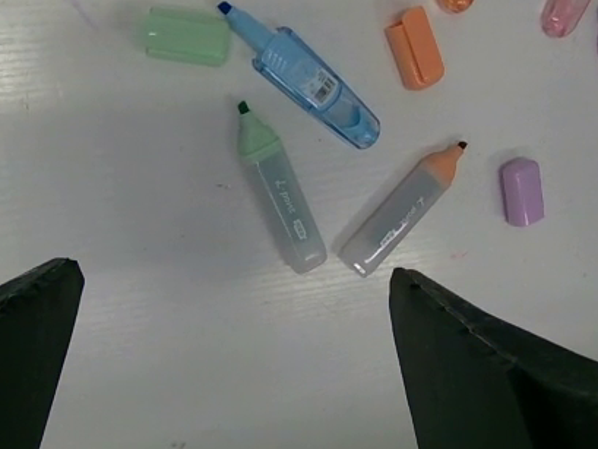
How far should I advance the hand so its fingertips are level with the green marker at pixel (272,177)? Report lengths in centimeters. 12.9
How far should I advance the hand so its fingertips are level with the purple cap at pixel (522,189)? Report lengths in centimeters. 15.9
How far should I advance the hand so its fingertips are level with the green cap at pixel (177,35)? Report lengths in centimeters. 15.8
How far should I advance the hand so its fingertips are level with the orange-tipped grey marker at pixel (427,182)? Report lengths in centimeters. 15.1
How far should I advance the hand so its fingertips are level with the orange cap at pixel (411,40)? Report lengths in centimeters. 19.0
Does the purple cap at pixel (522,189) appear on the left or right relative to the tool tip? right
